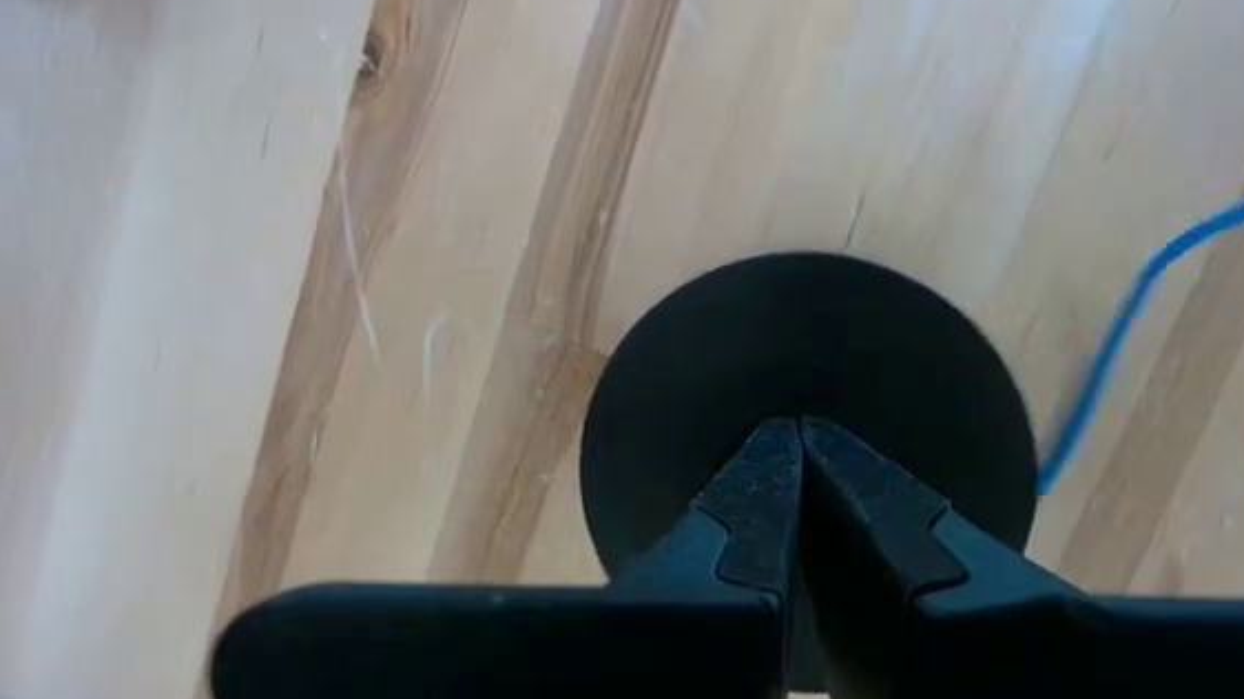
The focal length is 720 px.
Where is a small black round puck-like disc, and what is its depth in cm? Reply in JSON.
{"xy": [802, 335], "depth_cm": 12.8}
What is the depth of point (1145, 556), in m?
0.131
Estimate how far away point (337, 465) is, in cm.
14.5
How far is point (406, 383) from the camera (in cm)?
14.2
